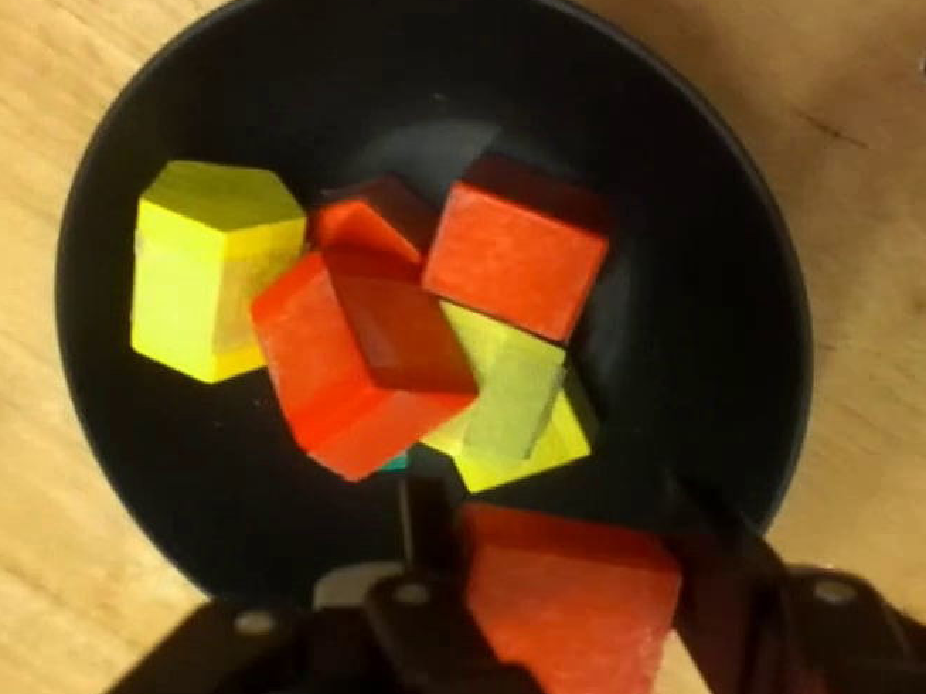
1. If you use the held red block at pixel (574, 618) as a reference, is the topmost red block at pixel (363, 364) on the left or the right in the photo?
1: left
2: right
1: left
2. To get the black bowl at pixel (722, 299) over to the topmost red block at pixel (363, 364), would it have to go right or left in the image?
1: right
2: left
2: left
3. The yellow block at pixel (213, 272) stays where it is. Does the black bowl at pixel (722, 299) need to be moved left or right to reach it?
1: left
2: right
1: left
4. The yellow block at pixel (213, 272) narrower than 1.3 cm?
1: Yes
2: No
2: No
5. Is the yellow block at pixel (213, 272) closer to the camera than the held red block at pixel (574, 618)? Select closer if so, farther if not.
1: farther
2: closer
1: farther
6. vertically in the picture, does the topmost red block at pixel (363, 364) go down or up to reach the held red block at pixel (574, 618)?
1: down
2: up
1: down
7. To place the black bowl at pixel (722, 299) at the held red block at pixel (574, 618), would a person move it down or up in the picture?
1: up
2: down
2: down
